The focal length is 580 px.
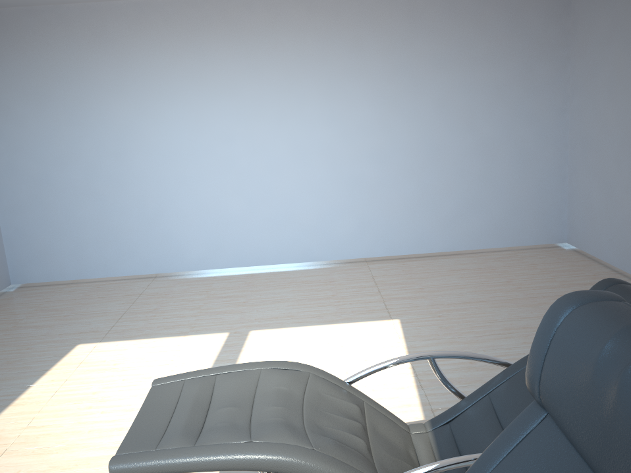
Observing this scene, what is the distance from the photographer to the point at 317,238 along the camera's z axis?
6.56 metres

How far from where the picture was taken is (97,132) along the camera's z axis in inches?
246

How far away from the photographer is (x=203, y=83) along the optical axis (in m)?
6.18

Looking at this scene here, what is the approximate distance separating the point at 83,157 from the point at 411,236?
369 cm

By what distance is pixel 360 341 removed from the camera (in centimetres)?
437

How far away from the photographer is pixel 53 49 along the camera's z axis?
239 inches

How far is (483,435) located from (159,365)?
2631 millimetres

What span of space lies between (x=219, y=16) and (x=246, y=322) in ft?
10.6

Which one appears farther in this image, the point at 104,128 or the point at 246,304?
the point at 104,128

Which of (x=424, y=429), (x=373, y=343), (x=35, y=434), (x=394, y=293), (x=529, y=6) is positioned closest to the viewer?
(x=424, y=429)

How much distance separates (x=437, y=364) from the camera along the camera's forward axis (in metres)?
2.50

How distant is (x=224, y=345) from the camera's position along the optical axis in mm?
4491

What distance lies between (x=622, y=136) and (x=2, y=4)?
6083 mm

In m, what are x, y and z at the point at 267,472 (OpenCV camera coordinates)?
(-0.15, 0.73, 1.80)

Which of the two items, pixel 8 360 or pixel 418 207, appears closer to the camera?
pixel 8 360

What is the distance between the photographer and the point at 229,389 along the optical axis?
2240 mm

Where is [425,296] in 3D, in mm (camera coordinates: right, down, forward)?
(1002, 542, 5293)

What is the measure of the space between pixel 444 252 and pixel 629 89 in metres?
2.48

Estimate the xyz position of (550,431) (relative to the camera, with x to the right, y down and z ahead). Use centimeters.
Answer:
(54, 45, 134)

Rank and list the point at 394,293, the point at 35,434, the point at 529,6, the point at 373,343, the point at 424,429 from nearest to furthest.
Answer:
the point at 424,429 → the point at 35,434 → the point at 373,343 → the point at 394,293 → the point at 529,6

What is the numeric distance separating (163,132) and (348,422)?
189 inches

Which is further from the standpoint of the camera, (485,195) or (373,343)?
(485,195)

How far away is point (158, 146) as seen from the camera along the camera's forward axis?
6301 millimetres
